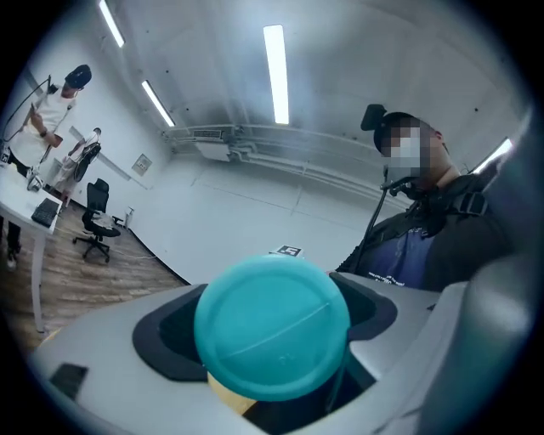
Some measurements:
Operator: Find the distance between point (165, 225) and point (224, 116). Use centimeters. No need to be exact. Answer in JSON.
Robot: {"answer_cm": 321}
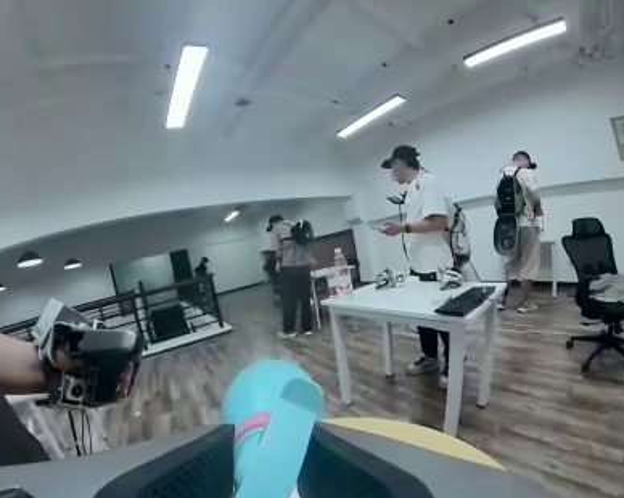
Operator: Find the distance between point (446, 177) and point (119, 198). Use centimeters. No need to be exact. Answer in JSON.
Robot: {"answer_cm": 580}
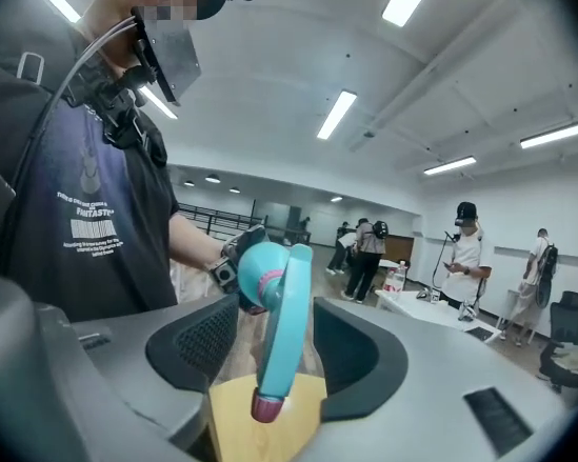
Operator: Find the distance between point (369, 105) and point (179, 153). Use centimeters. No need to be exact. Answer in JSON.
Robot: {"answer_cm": 524}
